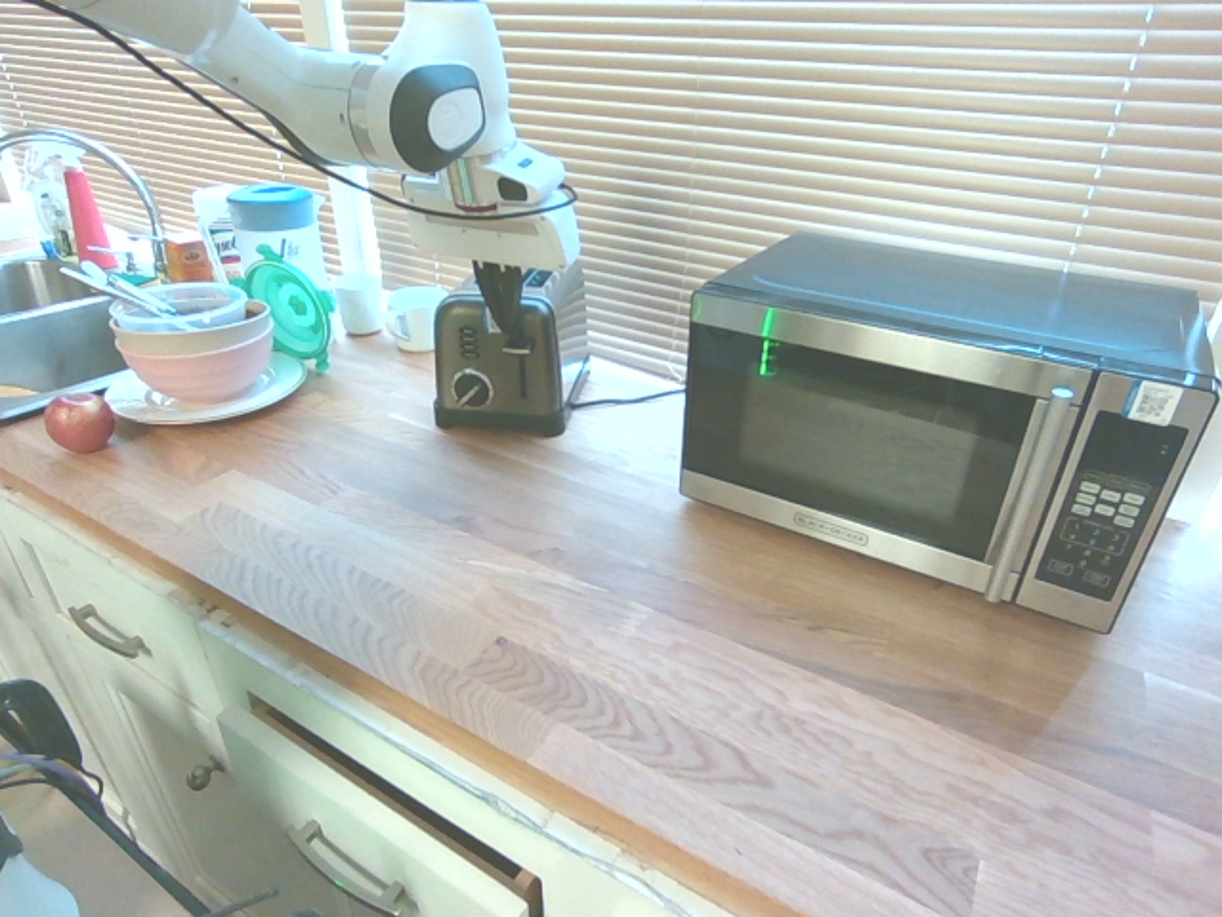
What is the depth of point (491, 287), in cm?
85.6
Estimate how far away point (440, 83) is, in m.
0.622
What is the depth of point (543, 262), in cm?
79.4
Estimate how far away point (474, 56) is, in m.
0.666
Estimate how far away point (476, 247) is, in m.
0.818
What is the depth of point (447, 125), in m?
0.641
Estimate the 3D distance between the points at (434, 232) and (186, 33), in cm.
37.6
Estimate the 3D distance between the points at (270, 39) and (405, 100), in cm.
12.2
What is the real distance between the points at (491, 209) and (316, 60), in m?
0.199
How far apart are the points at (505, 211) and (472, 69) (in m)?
0.143
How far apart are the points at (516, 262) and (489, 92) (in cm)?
17.7
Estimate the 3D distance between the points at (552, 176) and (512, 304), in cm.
16.6
